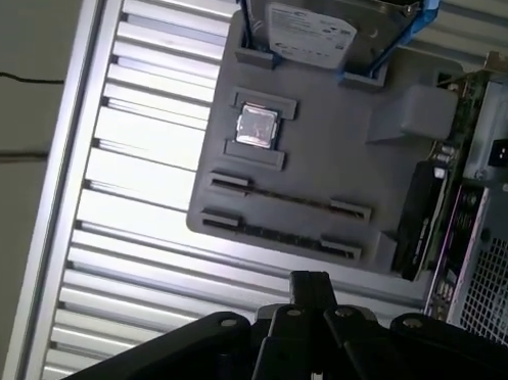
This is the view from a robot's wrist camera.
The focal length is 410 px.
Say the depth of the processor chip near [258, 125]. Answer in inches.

13.9

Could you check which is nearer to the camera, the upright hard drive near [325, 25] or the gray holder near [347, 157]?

upright hard drive

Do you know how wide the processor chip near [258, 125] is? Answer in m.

0.036

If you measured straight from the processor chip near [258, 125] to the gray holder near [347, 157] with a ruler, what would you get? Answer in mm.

85

